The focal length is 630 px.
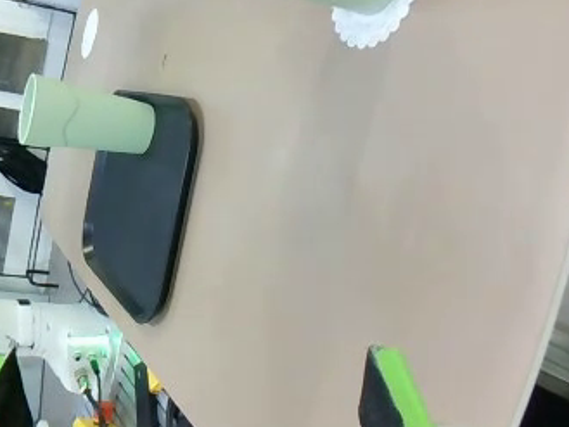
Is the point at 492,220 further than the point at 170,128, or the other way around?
the point at 170,128

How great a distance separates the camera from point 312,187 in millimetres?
483

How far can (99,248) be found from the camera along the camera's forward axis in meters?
0.88

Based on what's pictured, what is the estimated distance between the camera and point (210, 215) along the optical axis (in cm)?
61.4

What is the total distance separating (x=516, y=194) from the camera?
32.7cm

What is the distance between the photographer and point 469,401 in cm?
33.2

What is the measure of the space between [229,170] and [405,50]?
23.8cm

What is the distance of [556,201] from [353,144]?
17.4 cm

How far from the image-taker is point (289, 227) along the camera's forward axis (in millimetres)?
499

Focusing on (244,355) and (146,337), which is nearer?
(244,355)

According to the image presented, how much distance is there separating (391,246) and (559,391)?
0.93 m

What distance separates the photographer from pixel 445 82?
378 millimetres

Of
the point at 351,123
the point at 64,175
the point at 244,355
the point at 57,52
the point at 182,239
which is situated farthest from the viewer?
the point at 57,52

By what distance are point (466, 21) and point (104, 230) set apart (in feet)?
2.10

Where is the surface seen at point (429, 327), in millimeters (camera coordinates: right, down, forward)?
(88, 68, 367)

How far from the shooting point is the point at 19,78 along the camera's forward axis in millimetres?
4156

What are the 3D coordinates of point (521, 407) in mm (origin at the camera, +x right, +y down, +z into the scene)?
(128, 101, 307)

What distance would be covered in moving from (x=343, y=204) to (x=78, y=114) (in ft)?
1.29

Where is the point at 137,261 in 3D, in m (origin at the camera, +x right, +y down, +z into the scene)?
(-0.178, 0.060, 0.749)

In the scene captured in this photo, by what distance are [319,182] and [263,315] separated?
0.12 m

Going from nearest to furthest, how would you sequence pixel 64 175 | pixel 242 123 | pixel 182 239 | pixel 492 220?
1. pixel 492 220
2. pixel 242 123
3. pixel 182 239
4. pixel 64 175

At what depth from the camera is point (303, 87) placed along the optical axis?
0.51m

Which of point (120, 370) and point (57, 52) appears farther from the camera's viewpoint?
point (57, 52)
